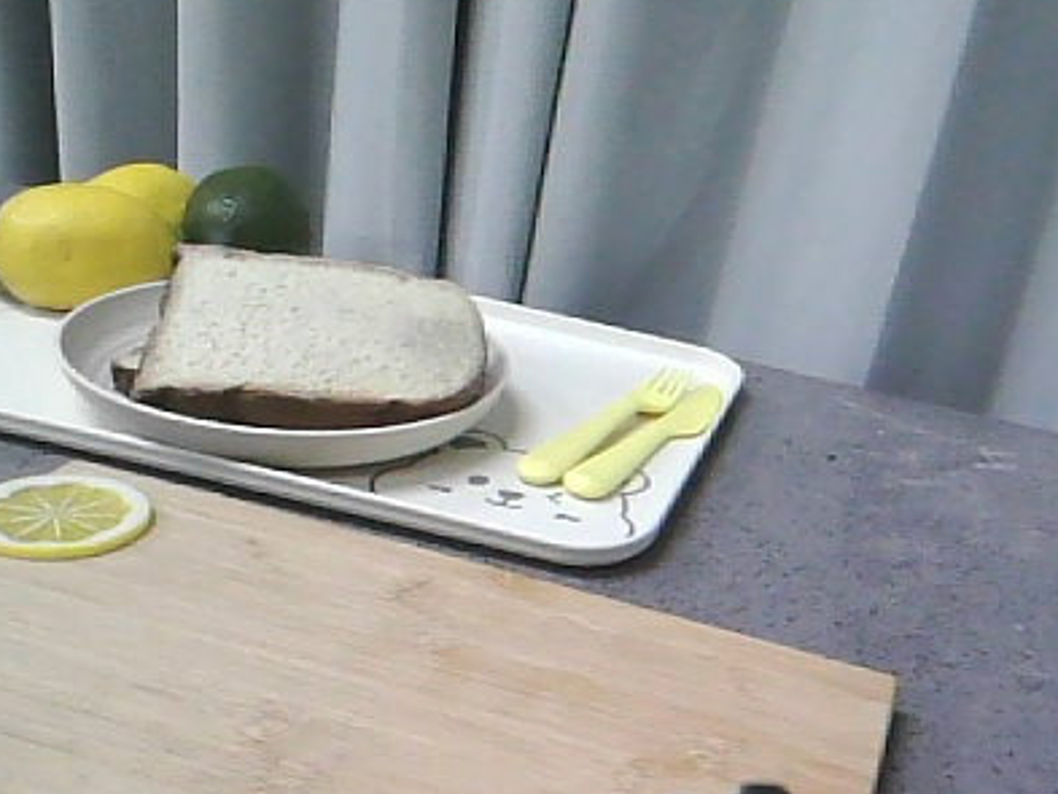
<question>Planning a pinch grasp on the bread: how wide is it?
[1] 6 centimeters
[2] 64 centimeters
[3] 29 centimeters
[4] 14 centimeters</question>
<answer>4</answer>
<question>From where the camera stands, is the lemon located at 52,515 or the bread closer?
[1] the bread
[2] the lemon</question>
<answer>2</answer>
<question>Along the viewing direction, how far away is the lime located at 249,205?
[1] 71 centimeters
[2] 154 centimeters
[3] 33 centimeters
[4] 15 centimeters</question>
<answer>1</answer>
